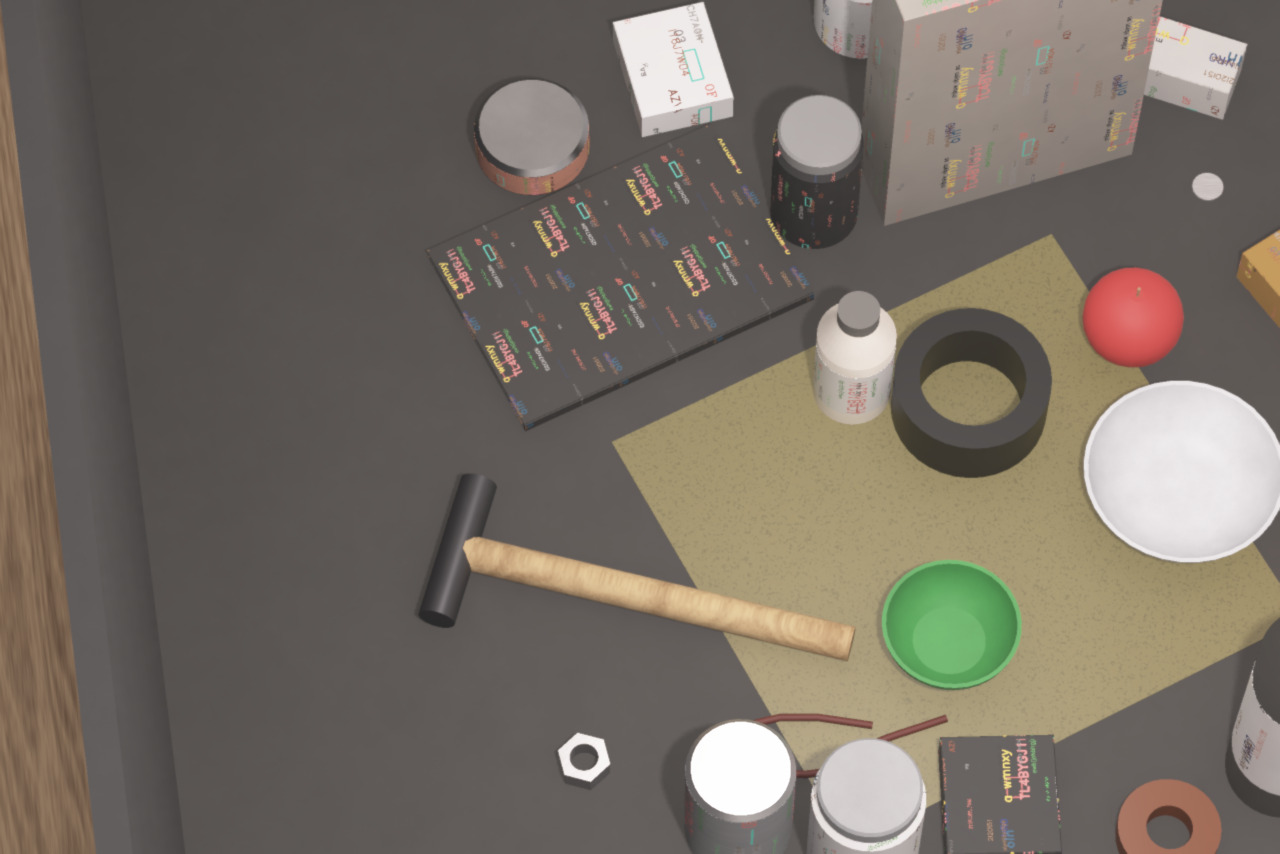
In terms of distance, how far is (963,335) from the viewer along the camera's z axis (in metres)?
3.01

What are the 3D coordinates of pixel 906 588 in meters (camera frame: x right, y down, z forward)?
(0.187, 0.113, 2.944)

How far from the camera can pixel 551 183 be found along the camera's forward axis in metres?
3.10

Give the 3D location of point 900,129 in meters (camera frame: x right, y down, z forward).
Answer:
(0.185, -0.211, 2.979)

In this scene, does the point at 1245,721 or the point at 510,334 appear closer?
the point at 1245,721

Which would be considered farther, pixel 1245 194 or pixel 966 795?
pixel 1245 194

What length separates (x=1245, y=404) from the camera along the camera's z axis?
2992 millimetres

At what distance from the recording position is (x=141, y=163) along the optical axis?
312.8 cm

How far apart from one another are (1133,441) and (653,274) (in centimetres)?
37.0

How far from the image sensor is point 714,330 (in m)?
3.05

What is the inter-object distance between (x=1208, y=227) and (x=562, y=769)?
0.64 metres

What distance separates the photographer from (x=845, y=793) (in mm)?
2762

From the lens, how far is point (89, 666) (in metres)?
2.39

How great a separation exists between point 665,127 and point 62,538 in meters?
0.84

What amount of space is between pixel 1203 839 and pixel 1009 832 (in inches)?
5.24

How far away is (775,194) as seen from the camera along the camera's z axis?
305.4 centimetres

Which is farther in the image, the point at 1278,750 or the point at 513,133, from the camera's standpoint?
the point at 513,133
